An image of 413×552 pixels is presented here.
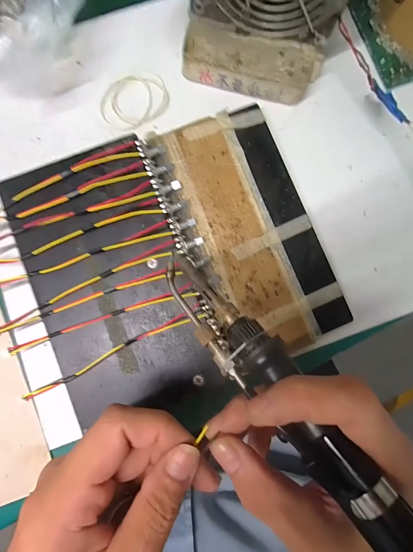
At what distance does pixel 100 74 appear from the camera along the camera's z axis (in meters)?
0.252

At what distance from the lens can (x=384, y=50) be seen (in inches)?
10.33

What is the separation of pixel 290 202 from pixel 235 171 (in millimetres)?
54

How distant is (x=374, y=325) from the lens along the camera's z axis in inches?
9.19

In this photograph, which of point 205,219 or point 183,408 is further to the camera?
point 205,219

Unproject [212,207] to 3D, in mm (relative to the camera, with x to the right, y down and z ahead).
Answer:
(5, -58, 234)

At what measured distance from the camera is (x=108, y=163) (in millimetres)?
218

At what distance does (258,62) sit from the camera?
0.236 metres

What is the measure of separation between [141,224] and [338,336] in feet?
0.609

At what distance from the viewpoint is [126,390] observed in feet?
0.664

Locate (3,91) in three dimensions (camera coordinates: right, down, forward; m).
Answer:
(-0.183, -0.165, 0.249)

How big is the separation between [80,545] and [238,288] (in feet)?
0.559

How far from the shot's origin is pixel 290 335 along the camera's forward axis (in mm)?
225

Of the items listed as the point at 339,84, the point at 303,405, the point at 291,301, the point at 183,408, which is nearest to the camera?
the point at 303,405

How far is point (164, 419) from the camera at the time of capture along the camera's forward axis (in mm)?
139

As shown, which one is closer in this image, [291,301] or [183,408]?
[183,408]

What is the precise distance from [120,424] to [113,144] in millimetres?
200

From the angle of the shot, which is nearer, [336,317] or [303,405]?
[303,405]

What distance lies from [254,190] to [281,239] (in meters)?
0.048

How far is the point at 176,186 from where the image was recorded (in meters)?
0.231

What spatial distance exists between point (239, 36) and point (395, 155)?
0.574ft

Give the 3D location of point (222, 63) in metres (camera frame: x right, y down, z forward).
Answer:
(0.013, -0.178, 0.233)

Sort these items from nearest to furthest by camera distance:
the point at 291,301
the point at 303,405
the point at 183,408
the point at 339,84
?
the point at 303,405, the point at 183,408, the point at 291,301, the point at 339,84
